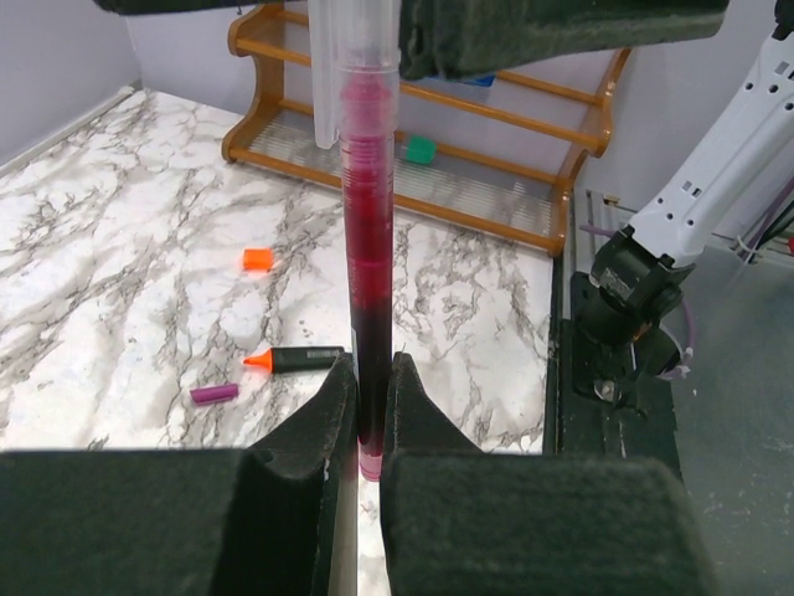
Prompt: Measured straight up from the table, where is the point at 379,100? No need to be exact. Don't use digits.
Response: three hundred seventy-seven millimetres

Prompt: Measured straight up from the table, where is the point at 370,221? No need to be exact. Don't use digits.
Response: three hundred fifty-four millimetres

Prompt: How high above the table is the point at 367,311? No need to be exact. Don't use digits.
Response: three hundred thirty-two millimetres

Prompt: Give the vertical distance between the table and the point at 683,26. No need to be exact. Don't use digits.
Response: three hundred ninety-three millimetres

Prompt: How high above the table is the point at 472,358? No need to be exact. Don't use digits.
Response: zero millimetres

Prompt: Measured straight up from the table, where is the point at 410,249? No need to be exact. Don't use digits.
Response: zero millimetres

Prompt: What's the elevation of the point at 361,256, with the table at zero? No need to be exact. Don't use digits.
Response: three hundred forty-six millimetres

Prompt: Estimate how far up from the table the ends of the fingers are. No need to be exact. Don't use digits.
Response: two hundred ninety-two millimetres

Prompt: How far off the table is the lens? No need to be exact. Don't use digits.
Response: four hundred fourteen millimetres

